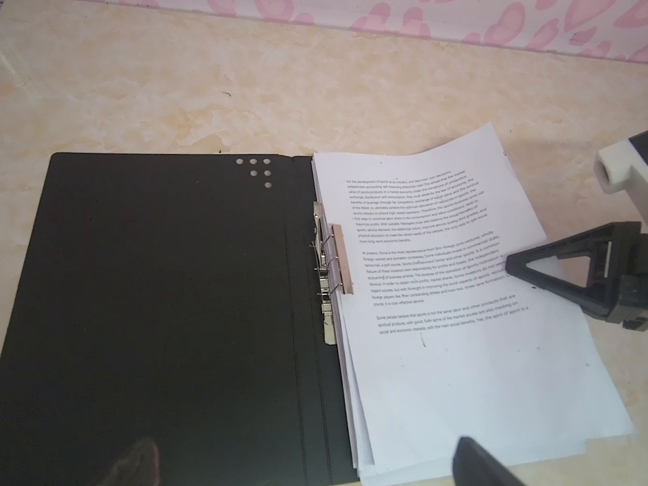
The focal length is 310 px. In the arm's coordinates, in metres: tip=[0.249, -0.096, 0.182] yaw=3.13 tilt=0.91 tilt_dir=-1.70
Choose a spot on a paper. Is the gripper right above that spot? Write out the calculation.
Paper: pixel (469, 355)
Where the gripper would land: (269, 441)
Gap right in the image ≈ 0.187 m
Gap up in the image ≈ 0.065 m
Image right, in the arm's axes = (cos(yaw), sin(yaw)) = (cos(3.13), sin(3.13)) = (-1.000, 0.012)
Image up, in the arm's axes = (-sin(yaw), cos(yaw)) = (-0.012, -1.000)
Move = gap right × image right + gap up × image up = 0.187 × (-1.000, 0.012) + 0.065 × (-0.012, -1.000) = (-0.188, -0.063) m
Goal = tip + move = (0.249, -0.096) + (-0.188, -0.063) = (0.061, -0.159) m
Length of the move = √((-0.188)² + (-0.063)²) = 0.198 m
Lined up (within 0.02 m)? 0.198 ≥ 0.02, so no
